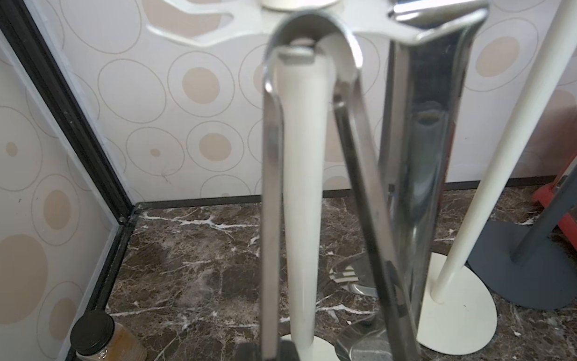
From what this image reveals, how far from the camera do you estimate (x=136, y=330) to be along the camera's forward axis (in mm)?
430

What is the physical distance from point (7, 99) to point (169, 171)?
0.259 metres

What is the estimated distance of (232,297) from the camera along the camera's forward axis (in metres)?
0.461

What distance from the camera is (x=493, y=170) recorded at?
301 millimetres

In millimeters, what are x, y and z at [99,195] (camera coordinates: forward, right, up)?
(570, -362, -28)

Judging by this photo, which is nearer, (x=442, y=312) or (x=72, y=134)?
(x=442, y=312)

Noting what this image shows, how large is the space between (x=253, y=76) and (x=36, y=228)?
0.379 metres

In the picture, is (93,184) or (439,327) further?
(93,184)

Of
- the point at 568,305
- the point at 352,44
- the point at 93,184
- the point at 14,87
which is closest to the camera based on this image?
the point at 352,44

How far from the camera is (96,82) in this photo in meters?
0.465

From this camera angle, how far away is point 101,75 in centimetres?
45.9

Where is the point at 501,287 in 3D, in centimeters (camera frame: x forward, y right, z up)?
(45.8, 29.2, -13.9)

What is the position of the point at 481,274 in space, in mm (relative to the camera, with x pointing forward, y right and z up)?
(473, 275, -126)

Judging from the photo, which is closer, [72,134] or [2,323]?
[2,323]

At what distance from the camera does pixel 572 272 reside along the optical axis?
0.472m

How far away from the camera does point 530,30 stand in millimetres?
467

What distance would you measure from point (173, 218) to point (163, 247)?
60 mm

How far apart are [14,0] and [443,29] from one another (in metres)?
0.508

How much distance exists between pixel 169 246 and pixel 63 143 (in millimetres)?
234

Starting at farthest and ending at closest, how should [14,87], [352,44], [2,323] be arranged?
[14,87]
[2,323]
[352,44]

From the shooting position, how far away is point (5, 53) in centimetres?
38.6

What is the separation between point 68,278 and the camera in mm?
477

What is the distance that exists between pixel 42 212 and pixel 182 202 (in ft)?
0.751
